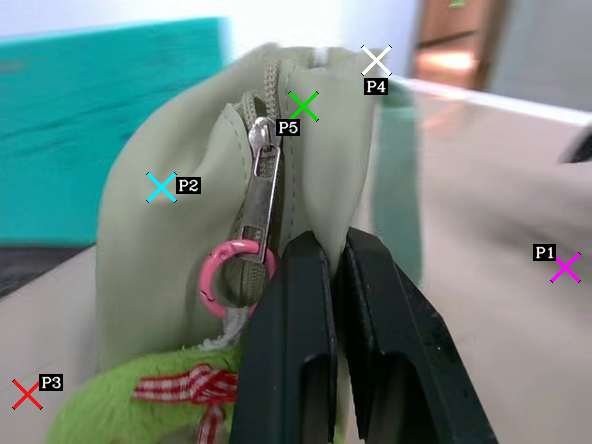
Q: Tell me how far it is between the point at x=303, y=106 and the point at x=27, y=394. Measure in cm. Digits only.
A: 20.9
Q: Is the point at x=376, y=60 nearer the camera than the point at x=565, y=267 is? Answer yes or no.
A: Yes
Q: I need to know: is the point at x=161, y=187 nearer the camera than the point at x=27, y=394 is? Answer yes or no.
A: Yes
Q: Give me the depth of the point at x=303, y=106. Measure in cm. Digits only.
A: 9.5
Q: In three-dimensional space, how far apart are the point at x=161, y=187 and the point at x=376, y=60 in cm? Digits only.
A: 7.0
